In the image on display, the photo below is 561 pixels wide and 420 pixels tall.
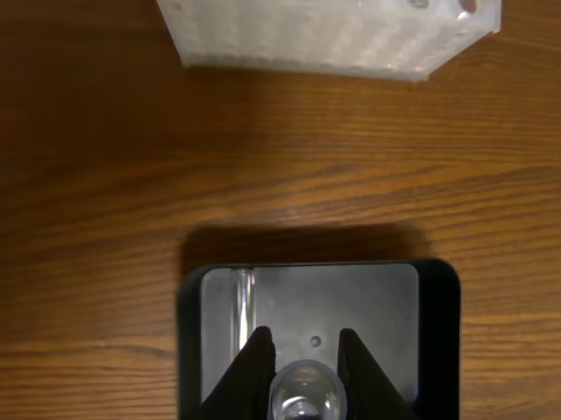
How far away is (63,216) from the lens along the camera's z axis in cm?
26.2

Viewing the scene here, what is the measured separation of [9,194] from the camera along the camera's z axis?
0.849 feet

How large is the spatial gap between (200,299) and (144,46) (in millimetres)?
180

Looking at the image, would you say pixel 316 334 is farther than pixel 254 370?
Yes

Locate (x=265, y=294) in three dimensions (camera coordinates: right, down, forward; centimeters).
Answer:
(-1.0, 6.1, 27.4)

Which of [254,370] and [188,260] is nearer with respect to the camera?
[254,370]

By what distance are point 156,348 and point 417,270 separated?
19.8 centimetres

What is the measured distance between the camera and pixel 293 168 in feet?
0.92

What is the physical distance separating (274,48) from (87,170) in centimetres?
15.0

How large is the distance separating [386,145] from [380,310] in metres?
0.13

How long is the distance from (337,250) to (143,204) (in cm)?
14.1

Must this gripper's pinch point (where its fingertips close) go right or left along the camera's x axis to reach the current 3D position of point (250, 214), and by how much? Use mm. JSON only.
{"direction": "left", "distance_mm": 28}

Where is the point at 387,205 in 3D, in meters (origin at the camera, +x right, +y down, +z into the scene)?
(0.082, -0.003, 0.286)

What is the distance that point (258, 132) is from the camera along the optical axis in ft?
0.91

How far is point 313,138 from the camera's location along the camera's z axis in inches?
11.09

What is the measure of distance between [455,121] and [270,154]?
0.15 m

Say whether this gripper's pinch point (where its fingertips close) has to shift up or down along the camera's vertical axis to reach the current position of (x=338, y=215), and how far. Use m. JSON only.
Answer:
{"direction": "up", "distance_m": 0.032}

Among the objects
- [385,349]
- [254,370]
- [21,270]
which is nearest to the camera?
[254,370]

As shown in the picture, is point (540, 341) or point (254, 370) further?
point (540, 341)

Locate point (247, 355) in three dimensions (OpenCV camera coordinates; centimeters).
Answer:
(-0.7, 3.1, 8.1)

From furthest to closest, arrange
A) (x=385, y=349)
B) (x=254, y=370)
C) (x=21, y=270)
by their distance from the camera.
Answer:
(x=385, y=349) > (x=21, y=270) > (x=254, y=370)

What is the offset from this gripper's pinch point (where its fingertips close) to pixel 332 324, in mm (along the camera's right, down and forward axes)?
(32, 50, 184)

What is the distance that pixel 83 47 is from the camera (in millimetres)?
265

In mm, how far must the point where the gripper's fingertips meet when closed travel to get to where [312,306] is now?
186

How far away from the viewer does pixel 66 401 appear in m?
0.26

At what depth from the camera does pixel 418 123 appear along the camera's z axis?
0.955ft

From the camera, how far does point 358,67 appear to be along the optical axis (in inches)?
10.61
